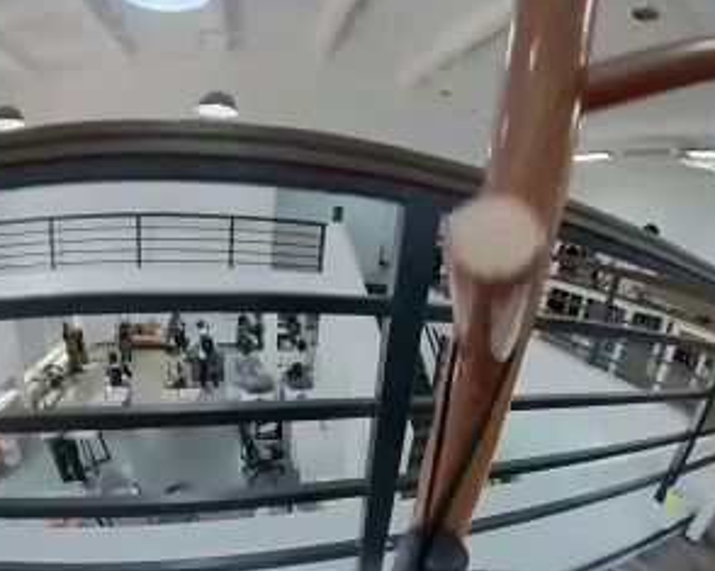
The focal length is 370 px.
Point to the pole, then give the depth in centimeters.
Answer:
(521,166), 13.4 centimeters

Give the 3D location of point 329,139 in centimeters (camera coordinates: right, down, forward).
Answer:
(-3.8, -19.6, 50.5)

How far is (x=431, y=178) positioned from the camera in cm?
54.5

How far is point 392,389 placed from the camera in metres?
0.62

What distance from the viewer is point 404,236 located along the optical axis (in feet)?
1.92

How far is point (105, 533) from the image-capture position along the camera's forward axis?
0.65m

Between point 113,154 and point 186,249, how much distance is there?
6013 mm

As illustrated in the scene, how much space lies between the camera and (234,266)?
6.23m

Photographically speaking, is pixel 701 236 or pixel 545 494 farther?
pixel 701 236

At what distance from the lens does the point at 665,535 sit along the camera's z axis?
0.88m

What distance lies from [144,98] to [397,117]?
12.402 feet

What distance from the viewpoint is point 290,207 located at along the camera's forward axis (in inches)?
253.00

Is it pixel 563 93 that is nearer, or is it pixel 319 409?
pixel 563 93

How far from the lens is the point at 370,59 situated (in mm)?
5624

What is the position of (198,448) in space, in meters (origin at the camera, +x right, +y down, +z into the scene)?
(-2.459, 2.308, 4.944)

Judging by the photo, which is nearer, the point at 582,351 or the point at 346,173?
the point at 346,173

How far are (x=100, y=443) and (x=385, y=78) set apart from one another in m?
7.09
